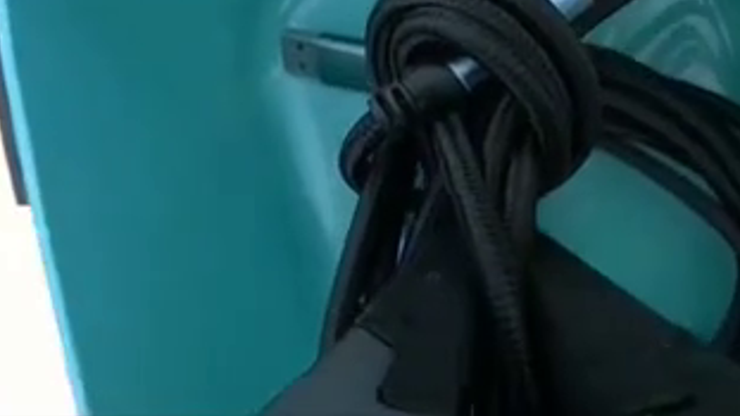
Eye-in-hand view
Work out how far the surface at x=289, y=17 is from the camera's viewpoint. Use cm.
About 20.2 centimetres.
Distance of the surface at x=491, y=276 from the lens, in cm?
About 8.9 centimetres.
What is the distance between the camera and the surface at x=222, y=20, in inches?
About 7.5 inches.
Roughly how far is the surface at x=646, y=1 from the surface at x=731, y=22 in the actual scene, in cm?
About 2.0 centimetres.
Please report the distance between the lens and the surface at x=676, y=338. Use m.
About 0.071 metres.
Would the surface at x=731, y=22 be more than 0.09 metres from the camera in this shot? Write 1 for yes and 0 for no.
1
